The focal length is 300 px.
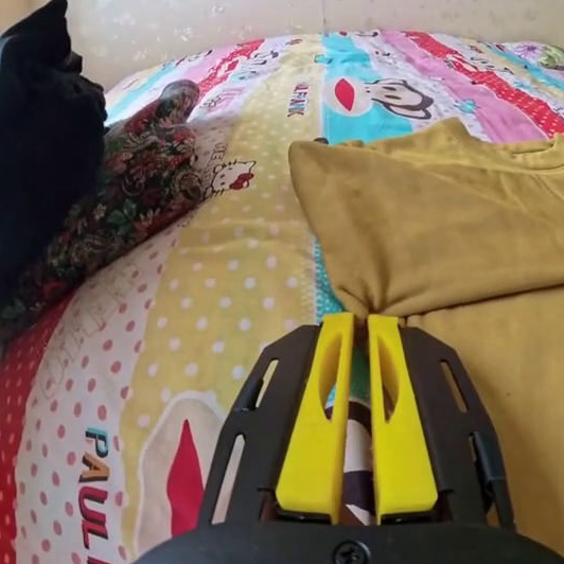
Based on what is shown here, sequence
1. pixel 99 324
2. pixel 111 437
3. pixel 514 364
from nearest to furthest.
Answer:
1. pixel 514 364
2. pixel 111 437
3. pixel 99 324

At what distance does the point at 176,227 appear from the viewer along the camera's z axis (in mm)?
296

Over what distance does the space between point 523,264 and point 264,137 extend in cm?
34.7

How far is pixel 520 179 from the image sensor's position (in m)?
0.25

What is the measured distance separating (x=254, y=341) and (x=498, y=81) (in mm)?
911

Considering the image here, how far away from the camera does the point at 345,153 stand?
26.6 centimetres

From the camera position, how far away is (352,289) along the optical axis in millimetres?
193

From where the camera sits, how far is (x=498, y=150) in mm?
313

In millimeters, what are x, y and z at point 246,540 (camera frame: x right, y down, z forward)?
(-10, 48, 45)

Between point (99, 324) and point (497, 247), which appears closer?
point (497, 247)

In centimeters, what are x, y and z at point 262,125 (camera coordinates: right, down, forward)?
(-3.8, -22.8, 41.9)

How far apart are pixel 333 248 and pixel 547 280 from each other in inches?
6.60

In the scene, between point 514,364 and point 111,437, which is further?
point 111,437

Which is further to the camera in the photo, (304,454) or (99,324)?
(99,324)

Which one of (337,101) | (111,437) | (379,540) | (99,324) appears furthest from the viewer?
(337,101)

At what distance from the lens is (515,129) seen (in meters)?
0.36

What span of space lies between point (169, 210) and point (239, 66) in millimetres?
776

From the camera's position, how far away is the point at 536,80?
2.025 feet

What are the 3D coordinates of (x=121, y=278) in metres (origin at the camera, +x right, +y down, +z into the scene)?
(-0.154, -0.007, 0.273)

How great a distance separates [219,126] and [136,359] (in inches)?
14.70

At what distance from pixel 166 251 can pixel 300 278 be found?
136mm

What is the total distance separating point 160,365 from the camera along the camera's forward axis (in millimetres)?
197

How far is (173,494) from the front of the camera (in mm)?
139
